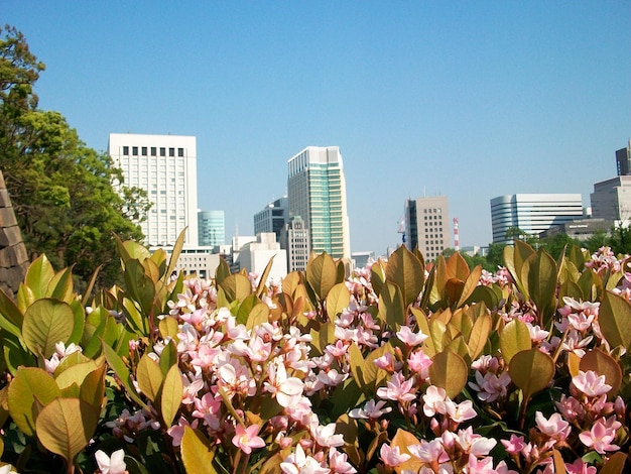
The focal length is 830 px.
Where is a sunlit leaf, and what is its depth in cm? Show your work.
Position in the image: (67, 427)
Edge pixels: (46, 448), (88, 403)
Size in the image = sqrt((88 - 46)**2 + (448 - 403)**2) = 62 px
Real size ~ 3.6 cm
Depth = focal length * real size / size in the image = 830 * 3.6 / 62 = 48.2 cm
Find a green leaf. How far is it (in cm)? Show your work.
Position in the image: (30, 396)
Edge pixels: (20, 429), (39, 369)
Size in the image = sqrt((39 - 20)**2 + (429 - 369)**2) = 63 px
Real size ~ 3.8 cm
Depth = focal length * real size / size in the image = 830 * 3.8 / 63 = 50.1 cm
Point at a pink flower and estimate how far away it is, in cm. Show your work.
Position in the image: (601, 436)
Edge pixels: (584, 444), (621, 425)
Size in the image = sqrt((621 - 584)**2 + (444 - 425)**2) = 42 px
Real size ~ 2.6 cm
Depth = focal length * real size / size in the image = 830 * 2.6 / 42 = 51.4 cm
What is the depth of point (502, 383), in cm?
55.6
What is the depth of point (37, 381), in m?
0.511
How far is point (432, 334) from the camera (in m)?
0.625
